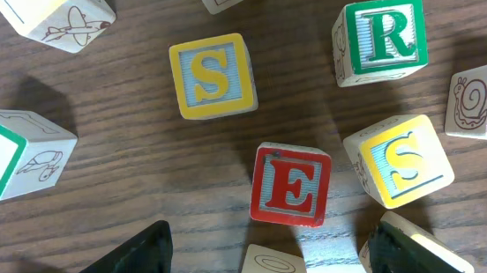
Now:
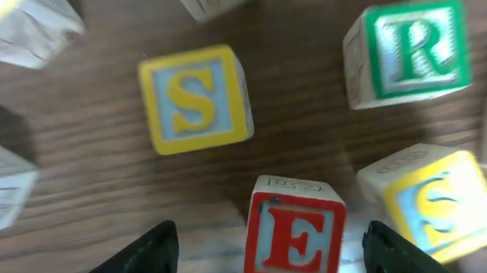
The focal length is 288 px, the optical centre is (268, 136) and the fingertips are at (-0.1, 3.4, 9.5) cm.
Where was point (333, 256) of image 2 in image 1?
[322, 198]
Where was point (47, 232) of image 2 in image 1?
[84, 190]
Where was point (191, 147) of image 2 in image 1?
[209, 113]
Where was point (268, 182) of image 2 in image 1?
[270, 144]
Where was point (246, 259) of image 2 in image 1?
[252, 201]
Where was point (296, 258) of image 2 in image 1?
[292, 200]
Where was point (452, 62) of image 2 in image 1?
[414, 46]
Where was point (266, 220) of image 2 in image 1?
[269, 169]
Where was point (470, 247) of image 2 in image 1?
[430, 191]
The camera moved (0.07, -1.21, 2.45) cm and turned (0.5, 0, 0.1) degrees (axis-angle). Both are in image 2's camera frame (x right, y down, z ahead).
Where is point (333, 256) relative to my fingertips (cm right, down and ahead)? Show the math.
In image 1: (322, 198)
Lens distortion: small
Corrected for the turn = (322, 198) rotated by (-0.5, 0, -0.1) degrees = (322, 201)
Parallax in y = 201 - 256 = -55 px
Pixels from centre = 201 - 136 = 65 px
Depth = (focal length * move down - pixels from centre * move ahead) / parallax = (288 * (-1.21) - 65 * 2.45) / (-55) = (-348.48 - 159.25) / (-55) = -507.73 / (-55) = 9.2 cm
Right of the camera = (x - centre x) * depth / focal length = (333 - 268) * 9.2 / 288 = 2.1 cm
Down from the camera = (y - centre y) * depth / focal length = (256 - 136) * 9.2 / 288 = 3.8 cm
Offset = (right, down, depth) - fingertips = (2.1, 3.8, 9.2) - (-0.1, 3.4, 9.5) = (2.2, 0.4, -0.3) cm
Is that point where the fingertips would close? maybe
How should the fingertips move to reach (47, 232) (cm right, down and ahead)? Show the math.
In image 1: (84, 190)
Lens distortion: small
Corrected for the turn = (84, 190) rotated by (-0.5, 0, -0.1) degrees = (84, 193)
Parallax in y = 193 - 232 = -39 px
Pixels from centre = 193 - 136 = 57 px
Depth = (focal length * move down - pixels from centre * move ahead) / parallax = (288 * (-1.21) - 57 * 2.45) / (-39) = (-348.48 - 139.65) / (-39) = -488.13 / (-39) = 12.5 cm
Right of the camera ≈ -9.8 cm
Down from the camera ≈ 4.2 cm
Offset = (right, down, depth) - fingertips = (-9.8, 4.2, 12.5) - (-0.1, 3.4, 9.5) = (-9.7, 0.8, 3.0) cm
Is that point where the fingertips would close? no
